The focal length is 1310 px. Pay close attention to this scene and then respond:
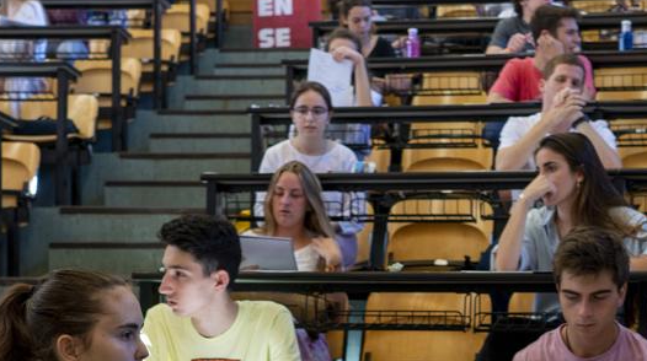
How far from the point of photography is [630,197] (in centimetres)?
431

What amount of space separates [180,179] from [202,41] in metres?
3.01

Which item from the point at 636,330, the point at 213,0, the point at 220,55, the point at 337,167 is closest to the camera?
the point at 636,330

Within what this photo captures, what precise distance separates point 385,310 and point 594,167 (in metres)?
0.77

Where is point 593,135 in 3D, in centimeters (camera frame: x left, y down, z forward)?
(-98, -16, 473)

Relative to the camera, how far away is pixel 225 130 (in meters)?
7.27

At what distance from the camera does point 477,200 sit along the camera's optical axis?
4.63m

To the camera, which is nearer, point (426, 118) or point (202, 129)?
point (426, 118)

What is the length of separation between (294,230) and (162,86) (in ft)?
11.9

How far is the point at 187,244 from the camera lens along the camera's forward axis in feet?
10.5

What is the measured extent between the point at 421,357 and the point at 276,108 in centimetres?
189

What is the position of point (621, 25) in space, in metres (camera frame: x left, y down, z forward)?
(-1.62, -0.84, 7.08)

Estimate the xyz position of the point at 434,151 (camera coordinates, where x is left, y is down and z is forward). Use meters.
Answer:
(-0.50, -0.13, 5.85)

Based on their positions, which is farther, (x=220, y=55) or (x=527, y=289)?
(x=220, y=55)

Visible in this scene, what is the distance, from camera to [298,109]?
202 inches

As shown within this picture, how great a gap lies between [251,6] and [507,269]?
7.33m

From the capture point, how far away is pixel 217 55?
29.8ft

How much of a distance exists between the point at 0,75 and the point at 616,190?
328 cm

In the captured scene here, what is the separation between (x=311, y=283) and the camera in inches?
142

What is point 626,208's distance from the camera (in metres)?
3.79

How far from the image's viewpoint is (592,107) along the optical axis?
4.93 meters

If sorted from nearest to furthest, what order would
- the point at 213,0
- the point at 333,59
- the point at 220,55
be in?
the point at 333,59, the point at 220,55, the point at 213,0

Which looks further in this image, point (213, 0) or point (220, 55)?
point (213, 0)
